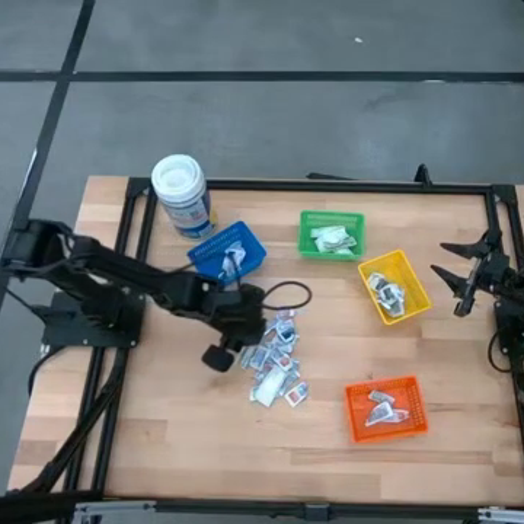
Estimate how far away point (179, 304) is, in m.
0.787
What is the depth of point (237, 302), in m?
0.810
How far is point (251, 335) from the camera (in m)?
0.897
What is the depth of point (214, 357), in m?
0.927
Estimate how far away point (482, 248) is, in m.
0.903
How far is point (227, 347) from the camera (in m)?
0.942
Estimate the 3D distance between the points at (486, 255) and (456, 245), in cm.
6.2
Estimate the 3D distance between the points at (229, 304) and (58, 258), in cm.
28.5
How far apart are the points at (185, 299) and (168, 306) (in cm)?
3.5
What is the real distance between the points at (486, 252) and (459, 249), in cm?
5.2
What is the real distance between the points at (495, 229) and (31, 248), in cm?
80.4
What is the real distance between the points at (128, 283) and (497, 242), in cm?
67.5
